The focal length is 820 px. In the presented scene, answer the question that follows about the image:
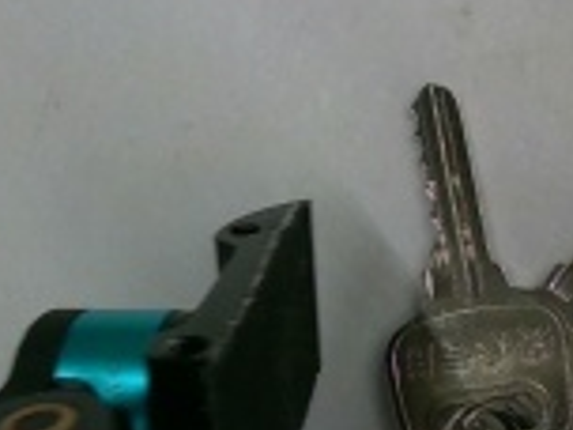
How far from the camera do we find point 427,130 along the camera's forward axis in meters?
0.12

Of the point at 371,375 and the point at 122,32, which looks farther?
the point at 122,32

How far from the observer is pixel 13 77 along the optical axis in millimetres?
134

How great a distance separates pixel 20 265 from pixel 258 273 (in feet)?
0.19

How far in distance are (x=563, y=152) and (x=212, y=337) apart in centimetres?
6.4

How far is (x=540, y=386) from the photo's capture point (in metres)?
0.10

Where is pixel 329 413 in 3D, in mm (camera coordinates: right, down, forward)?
(6, 27, 111)

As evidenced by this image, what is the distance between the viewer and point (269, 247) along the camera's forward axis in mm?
84

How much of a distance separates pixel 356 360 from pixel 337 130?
3.3cm

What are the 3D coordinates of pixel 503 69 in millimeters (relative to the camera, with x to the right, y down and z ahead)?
(31, -21, 115)

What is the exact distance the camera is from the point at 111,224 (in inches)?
4.91

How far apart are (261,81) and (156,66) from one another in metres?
0.02

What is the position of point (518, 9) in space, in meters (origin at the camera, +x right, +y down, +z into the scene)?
(0.034, -0.030, 0.116)

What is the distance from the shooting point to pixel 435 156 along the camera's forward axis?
0.375ft

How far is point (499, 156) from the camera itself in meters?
0.11

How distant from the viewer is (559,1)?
11.5 cm

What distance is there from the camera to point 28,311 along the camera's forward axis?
0.410ft

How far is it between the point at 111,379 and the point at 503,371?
0.05 m
